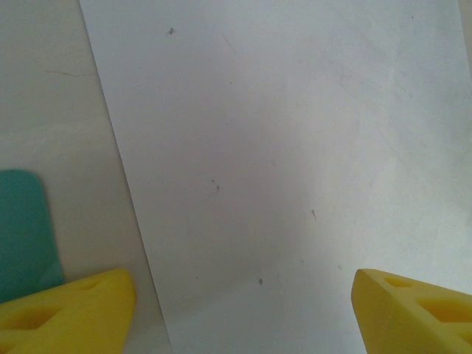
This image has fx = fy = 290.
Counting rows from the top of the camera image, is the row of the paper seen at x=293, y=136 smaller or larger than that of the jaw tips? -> Smaller.
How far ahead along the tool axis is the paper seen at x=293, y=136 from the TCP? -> Around 4.7 cm.
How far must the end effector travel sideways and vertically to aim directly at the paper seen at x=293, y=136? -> 2.2 cm right, 3.5 cm up.
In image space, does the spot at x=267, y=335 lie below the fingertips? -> Yes.
